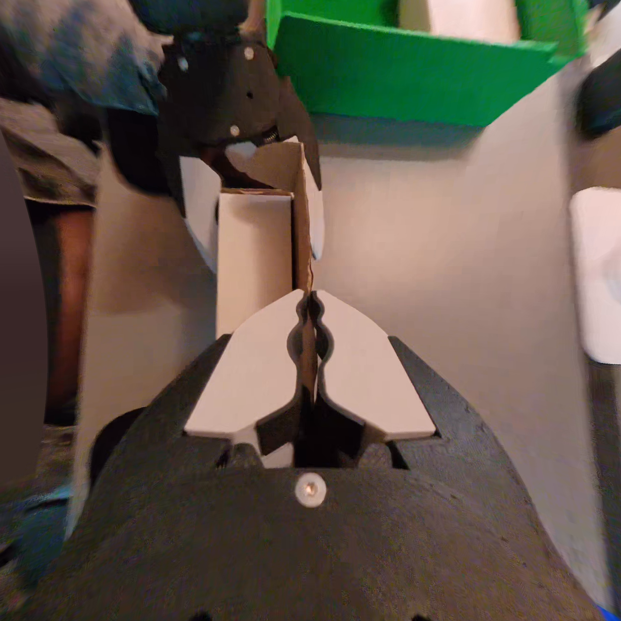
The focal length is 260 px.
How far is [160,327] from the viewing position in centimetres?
26.9

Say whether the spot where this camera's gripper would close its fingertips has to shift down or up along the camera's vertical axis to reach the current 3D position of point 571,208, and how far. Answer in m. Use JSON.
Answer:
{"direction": "up", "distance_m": 0.124}

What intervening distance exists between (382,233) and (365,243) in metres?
0.024

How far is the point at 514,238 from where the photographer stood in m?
0.326

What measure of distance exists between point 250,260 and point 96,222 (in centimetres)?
21.0

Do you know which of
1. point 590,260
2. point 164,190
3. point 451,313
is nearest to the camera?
point 164,190

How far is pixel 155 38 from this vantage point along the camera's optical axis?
193 mm

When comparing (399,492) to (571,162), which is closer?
(399,492)

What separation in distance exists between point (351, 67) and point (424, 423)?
0.319 meters

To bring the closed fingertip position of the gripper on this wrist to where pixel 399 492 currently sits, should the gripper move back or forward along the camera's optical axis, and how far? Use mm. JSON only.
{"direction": "back", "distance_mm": 95}

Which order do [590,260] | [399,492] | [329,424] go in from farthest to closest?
[590,260], [329,424], [399,492]

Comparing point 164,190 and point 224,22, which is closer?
point 224,22

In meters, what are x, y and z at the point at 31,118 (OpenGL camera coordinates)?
(-0.311, 0.214, -0.290)

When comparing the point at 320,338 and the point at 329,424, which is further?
the point at 320,338

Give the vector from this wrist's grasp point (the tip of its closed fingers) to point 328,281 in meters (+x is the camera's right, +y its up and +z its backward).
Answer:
(0.021, 0.025, -0.150)

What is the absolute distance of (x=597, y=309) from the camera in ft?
1.063

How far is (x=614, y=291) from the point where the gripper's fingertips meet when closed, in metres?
0.427

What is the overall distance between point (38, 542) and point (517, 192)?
0.697 meters

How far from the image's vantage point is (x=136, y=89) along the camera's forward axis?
22.8 centimetres

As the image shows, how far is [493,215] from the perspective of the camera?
32.6cm

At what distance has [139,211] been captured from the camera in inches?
10.88

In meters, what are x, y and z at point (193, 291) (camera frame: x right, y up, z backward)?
(-0.124, 0.020, -0.276)

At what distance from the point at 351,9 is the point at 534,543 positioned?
504 mm

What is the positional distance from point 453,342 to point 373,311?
0.335 ft

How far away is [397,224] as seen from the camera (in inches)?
12.21

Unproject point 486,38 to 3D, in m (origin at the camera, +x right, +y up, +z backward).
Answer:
(0.191, 0.295, -0.283)

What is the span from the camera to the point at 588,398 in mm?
315
